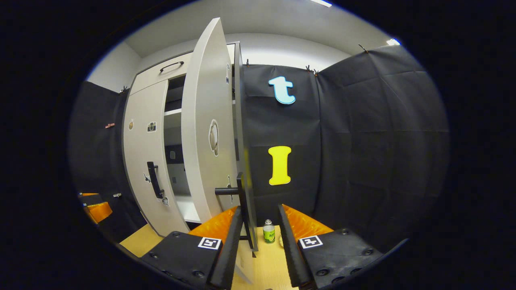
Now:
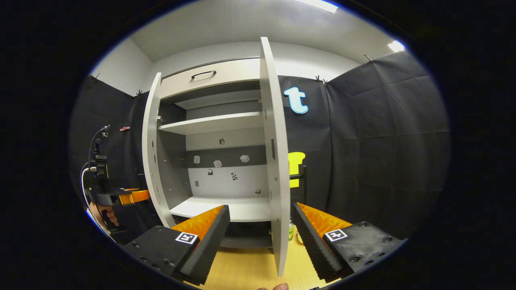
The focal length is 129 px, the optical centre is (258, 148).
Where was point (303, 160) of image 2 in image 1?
[289, 155]
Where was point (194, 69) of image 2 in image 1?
[165, 62]
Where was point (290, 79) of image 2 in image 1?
[277, 68]
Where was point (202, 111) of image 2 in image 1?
[178, 104]
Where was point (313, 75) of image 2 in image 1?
[303, 65]
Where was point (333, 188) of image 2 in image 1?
[322, 186]
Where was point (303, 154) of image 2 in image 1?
[288, 149]
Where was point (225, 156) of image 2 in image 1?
hidden
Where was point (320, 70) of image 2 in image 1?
[311, 60]
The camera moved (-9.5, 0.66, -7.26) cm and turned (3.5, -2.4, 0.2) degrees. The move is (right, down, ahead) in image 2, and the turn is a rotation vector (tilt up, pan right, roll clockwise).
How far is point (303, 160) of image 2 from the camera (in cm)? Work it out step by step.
Match in image 1: (289, 155)
Lens distortion: small
Without the rotation = (289, 155) rotated by (-3.5, 2.4, -0.2) degrees = (295, 163)
Parallax in x = 295 - 303 = -8 px, too small to triangulate
Depth by eye ≈ 95.4 cm
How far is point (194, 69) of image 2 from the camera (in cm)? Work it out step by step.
Match in image 1: (165, 62)
Lens distortion: too large to triangulate
Depth by eye ≈ 43.4 cm
